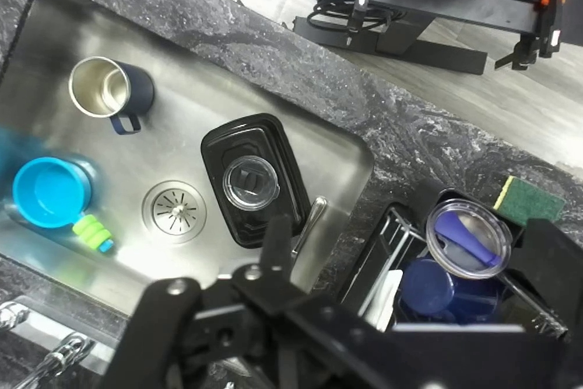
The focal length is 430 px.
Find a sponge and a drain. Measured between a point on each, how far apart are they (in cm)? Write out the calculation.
Sponge: pixel (531, 200), depth ≈ 59.2 cm
Drain: pixel (174, 211), depth ≈ 76.4 cm
Difference in the image plane ≈ 55.9 cm
Depth difference = 76.4 - 59.2 = 17.2 cm
Total distance = sqrt(difference in the image plane^2 + depth difference^2) = sqrt(55.9^2 + 17.2^2) = 58.5 cm
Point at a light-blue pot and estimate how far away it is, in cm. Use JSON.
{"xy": [51, 193], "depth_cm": 75.5}
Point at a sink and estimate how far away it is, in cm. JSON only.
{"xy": [172, 149], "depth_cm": 74.7}
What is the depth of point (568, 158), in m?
1.51
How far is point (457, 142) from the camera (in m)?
0.60
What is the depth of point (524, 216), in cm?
59.4
